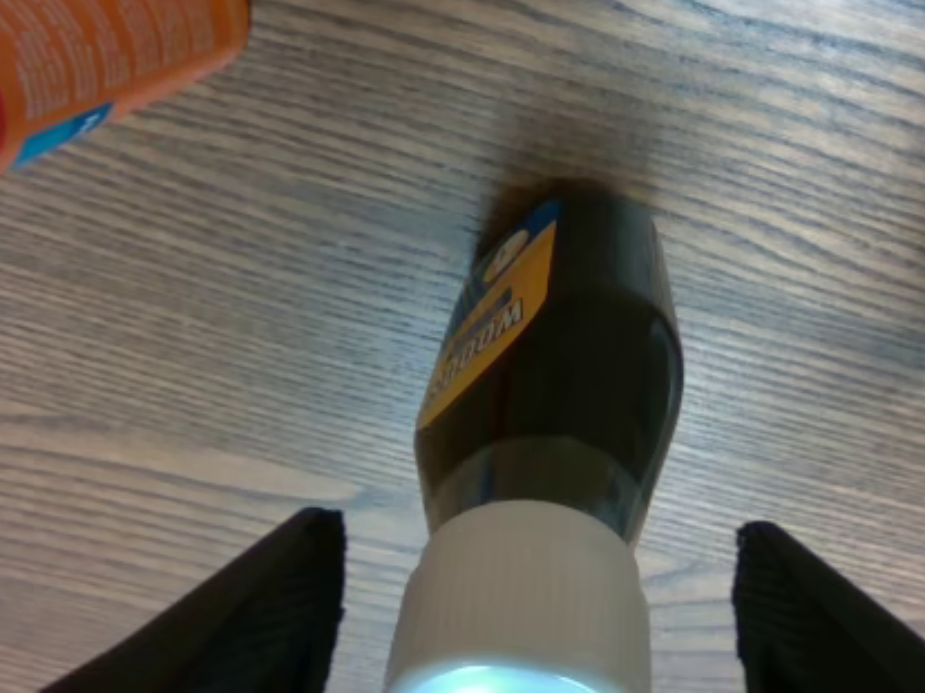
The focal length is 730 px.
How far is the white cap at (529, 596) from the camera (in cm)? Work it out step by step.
Real size ≈ 2.5 cm
Edges: (405, 596), (642, 596)
Apparent size = 642 − 405 = 237 px
Depth = focal length × real size ÷ apparent size = 730 × 2.5 ÷ 237 = 7.7 cm
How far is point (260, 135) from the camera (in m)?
0.16
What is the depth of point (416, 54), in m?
0.15
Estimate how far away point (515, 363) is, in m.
0.10
